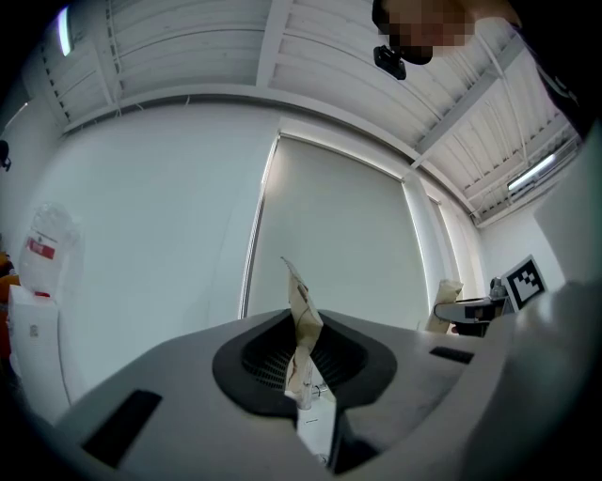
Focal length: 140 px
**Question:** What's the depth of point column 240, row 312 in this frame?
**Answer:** 538 mm

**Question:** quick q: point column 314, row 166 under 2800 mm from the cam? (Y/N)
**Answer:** Y

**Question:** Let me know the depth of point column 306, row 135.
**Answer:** 1194 mm

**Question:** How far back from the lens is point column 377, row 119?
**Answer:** 1188 mm

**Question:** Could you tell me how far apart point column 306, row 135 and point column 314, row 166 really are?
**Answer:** 397 mm

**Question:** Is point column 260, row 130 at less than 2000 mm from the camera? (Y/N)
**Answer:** Y

